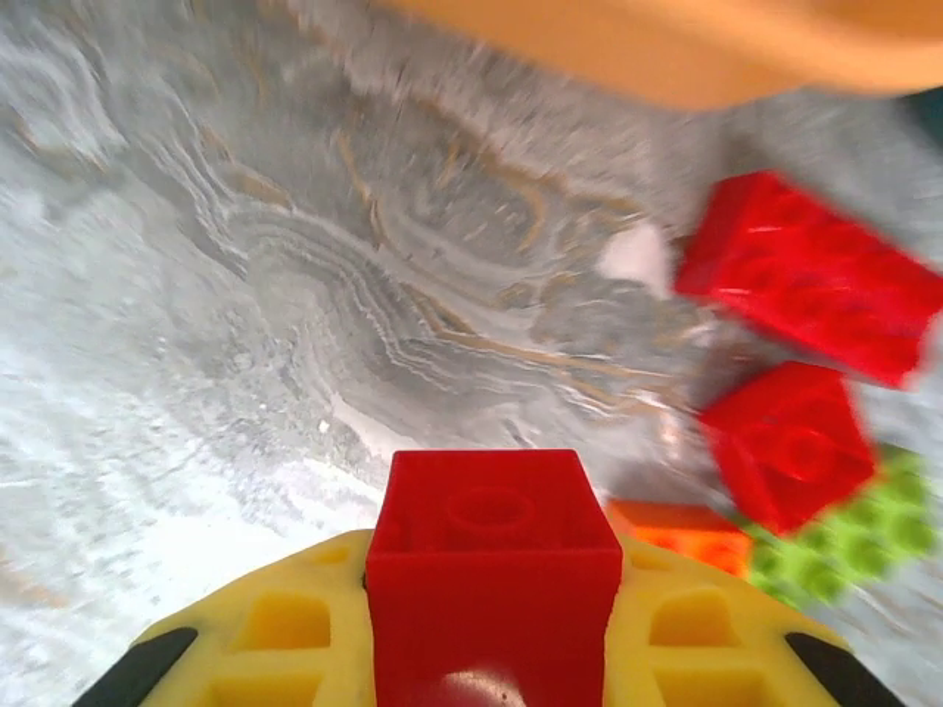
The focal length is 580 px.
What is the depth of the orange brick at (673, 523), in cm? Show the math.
True size ~ 3.6 cm
Opposite edges: (610, 501), (748, 551)
Size in the image = sqrt((748 - 610)**2 + (551 - 501)**2) = 147 px
Distance from the camera = focal length * true size / size in the image = 580 * 3.6 / 147 = 14.2 cm
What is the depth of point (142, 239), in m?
0.126
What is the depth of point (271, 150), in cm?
12.8
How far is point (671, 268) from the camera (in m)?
0.150
